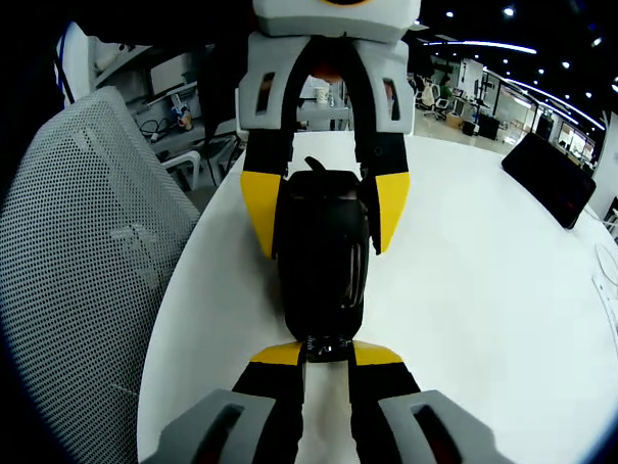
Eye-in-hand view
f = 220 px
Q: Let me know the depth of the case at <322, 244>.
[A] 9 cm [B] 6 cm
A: [A]
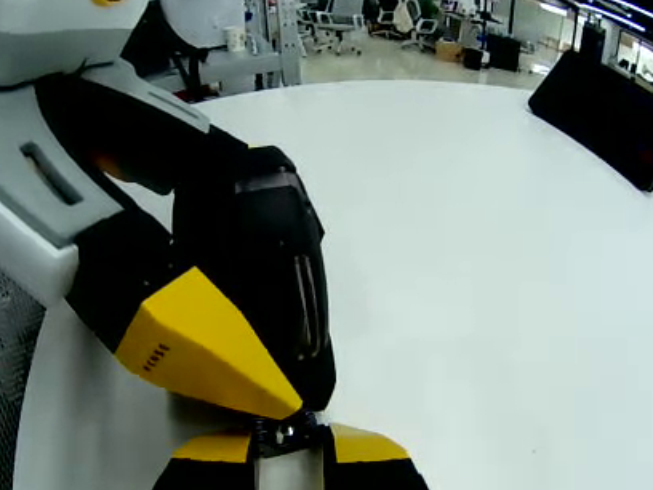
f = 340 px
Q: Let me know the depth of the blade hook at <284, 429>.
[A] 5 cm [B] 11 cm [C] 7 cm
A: [B]
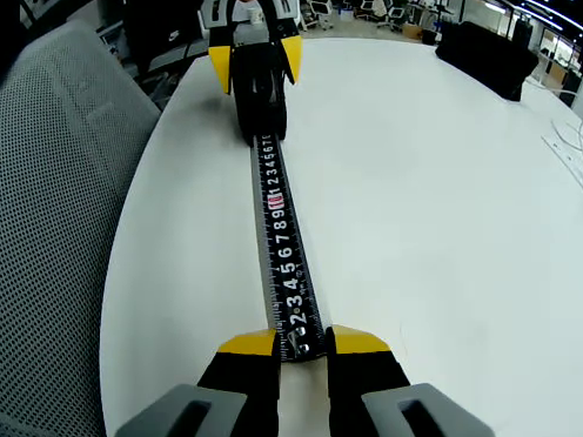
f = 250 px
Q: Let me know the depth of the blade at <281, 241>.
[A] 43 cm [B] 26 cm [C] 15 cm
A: [C]
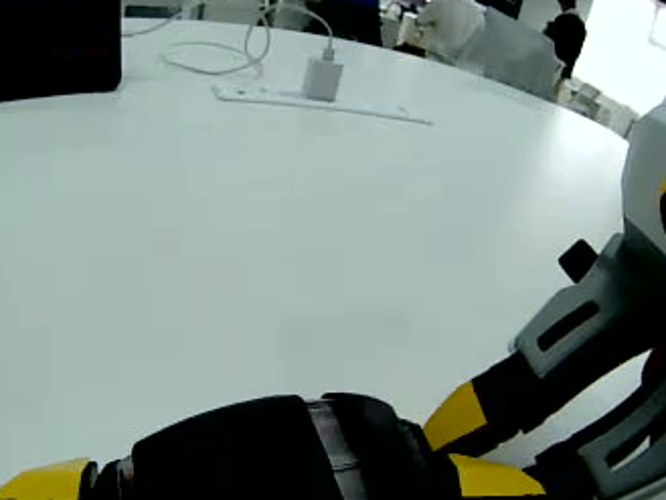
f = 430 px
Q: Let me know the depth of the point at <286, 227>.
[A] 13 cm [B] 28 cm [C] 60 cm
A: [B]
